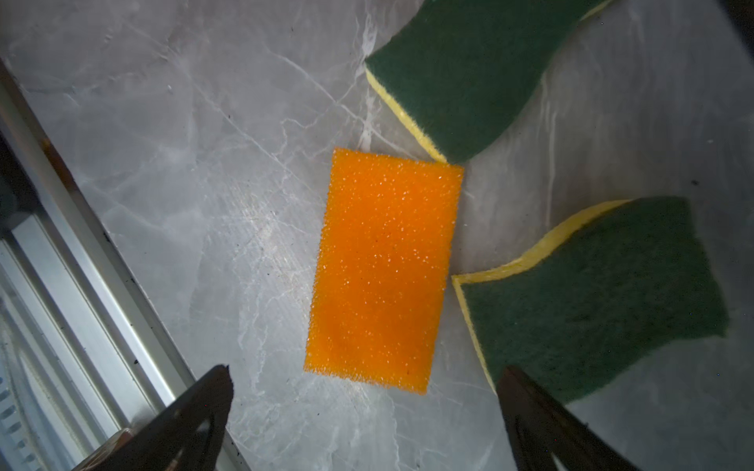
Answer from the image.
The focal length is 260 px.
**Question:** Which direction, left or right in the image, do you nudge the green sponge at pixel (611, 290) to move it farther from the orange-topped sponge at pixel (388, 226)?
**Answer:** right

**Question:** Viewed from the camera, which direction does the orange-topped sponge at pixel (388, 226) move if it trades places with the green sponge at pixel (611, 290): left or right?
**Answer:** right

